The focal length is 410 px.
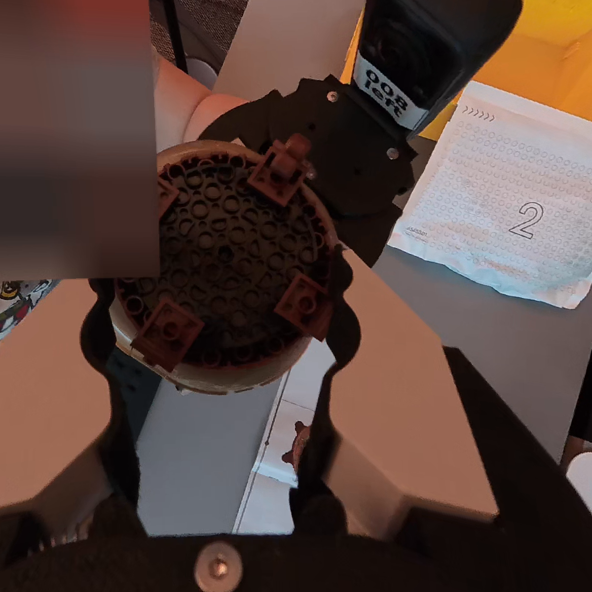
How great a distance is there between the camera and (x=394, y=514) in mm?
67

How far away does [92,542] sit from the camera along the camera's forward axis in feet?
0.164

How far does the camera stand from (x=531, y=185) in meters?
0.511

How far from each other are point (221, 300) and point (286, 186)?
4.6 cm

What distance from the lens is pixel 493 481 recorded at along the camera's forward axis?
7.1 cm

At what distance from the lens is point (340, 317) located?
0.345 ft

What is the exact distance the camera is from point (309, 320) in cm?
14.4

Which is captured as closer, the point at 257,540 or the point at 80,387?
the point at 257,540

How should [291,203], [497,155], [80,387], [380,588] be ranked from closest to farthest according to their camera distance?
[380,588], [80,387], [291,203], [497,155]

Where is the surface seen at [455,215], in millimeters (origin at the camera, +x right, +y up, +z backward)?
(179, 97, -521)

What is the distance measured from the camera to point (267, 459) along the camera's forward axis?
20.36 inches

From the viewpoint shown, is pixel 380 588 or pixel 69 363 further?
pixel 69 363

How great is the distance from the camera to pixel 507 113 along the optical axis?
1.582 feet

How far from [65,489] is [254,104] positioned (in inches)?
7.33

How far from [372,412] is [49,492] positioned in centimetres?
5.6

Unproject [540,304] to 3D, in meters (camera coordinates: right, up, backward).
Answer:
(0.301, -0.009, -0.590)

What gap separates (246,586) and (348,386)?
0.041m
